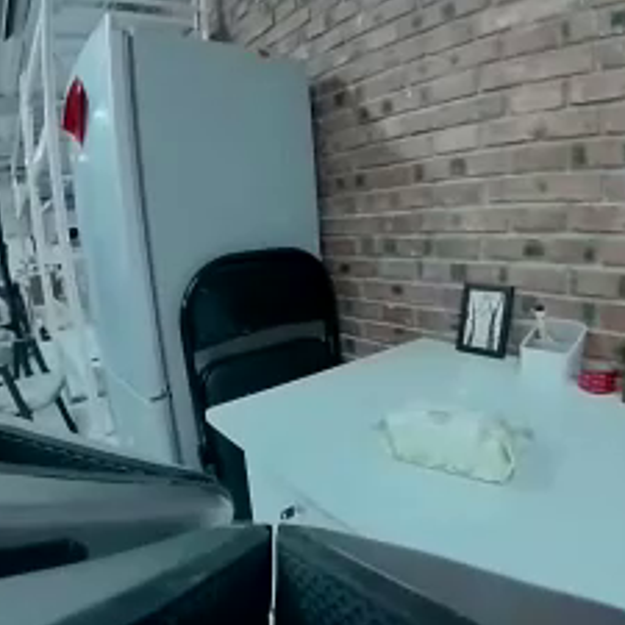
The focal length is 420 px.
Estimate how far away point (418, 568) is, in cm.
8.0
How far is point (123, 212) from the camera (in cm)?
82.2
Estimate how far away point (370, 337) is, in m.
1.17
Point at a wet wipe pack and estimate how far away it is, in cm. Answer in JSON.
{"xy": [456, 440], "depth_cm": 44.2}
